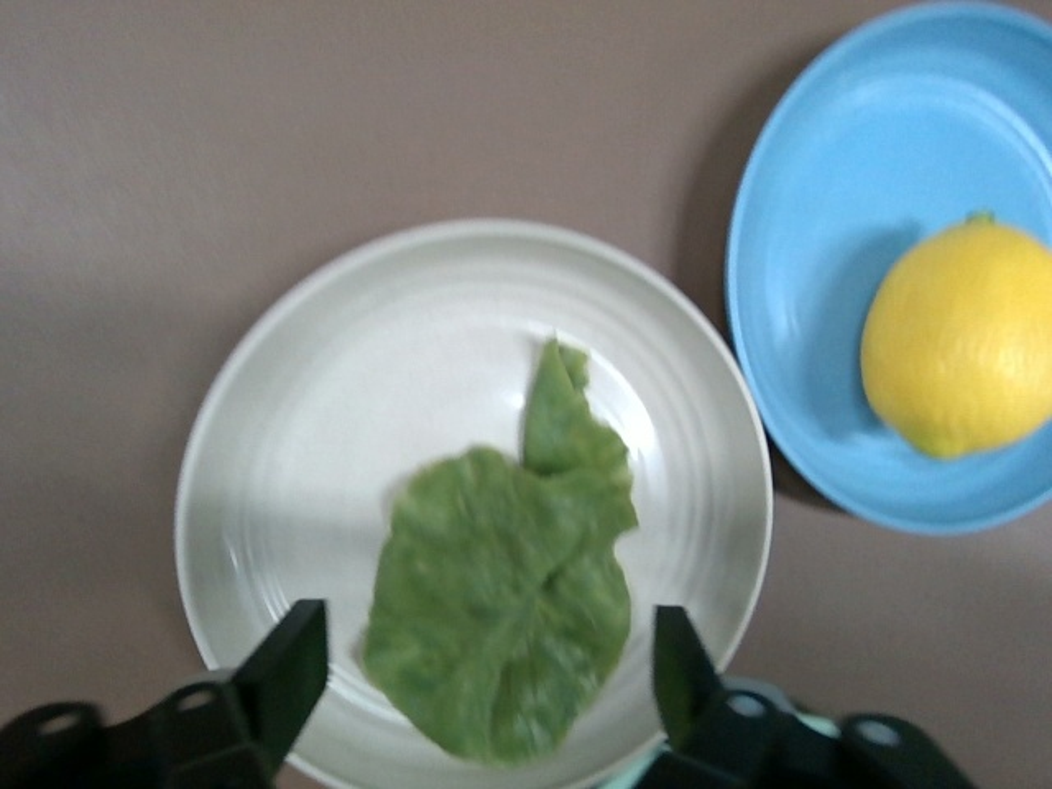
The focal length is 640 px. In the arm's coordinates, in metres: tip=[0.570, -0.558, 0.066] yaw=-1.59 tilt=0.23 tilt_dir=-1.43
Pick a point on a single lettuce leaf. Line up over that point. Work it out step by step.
Single lettuce leaf: pixel (502, 610)
Where the gripper would land: (465, 574)
Gap right in the image ~ 0.012 m
Gap up in the image ~ -0.013 m
Image right, in the arm's axes = (cos(yaw), sin(yaw)) = (cos(-1.59), sin(-1.59)) = (-0.019, -1.000)
Image up, in the arm's axes = (-sin(yaw), cos(yaw)) = (1.000, -0.019)
Move = gap right * image right + gap up * image up = 0.012 * (-0.019, -1.000) + (-0.013) * (1.000, -0.019) = (-0.013, -0.012) m
Goal = tip + move = (0.570, -0.558) + (-0.013, -0.012) = (0.557, -0.570) m
Distance to move = sqrt((-0.013)**2 + (-0.012)**2) = 0.018 m
Lined up before the move (within 0.02 m)? 0.018 < 0.02, so yes
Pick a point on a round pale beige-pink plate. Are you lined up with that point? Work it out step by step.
Round pale beige-pink plate: pixel (329, 395)
Where the gripper would land: (465, 574)
Gap right in the image ~ -0.043 m
Gap up in the image ~ 0.063 m
Image right, in the arm's axes = (cos(yaw), sin(yaw)) = (cos(-1.59), sin(-1.59)) = (-0.019, -1.000)
Image up, in the arm's axes = (-sin(yaw), cos(yaw)) = (1.000, -0.019)
Move = gap right * image right + gap up * image up = -0.043 * (-0.019, -1.000) + 0.063 * (1.000, -0.019) = (0.064, 0.042) m
Goal = tip + move = (0.570, -0.558) + (0.064, 0.042) = (0.634, -0.516) m
Distance to move = sqrt(0.064**2 + 0.042**2) = 0.077 m
Lined up (within 0.02 m)? 0.077 >= 0.02, so no
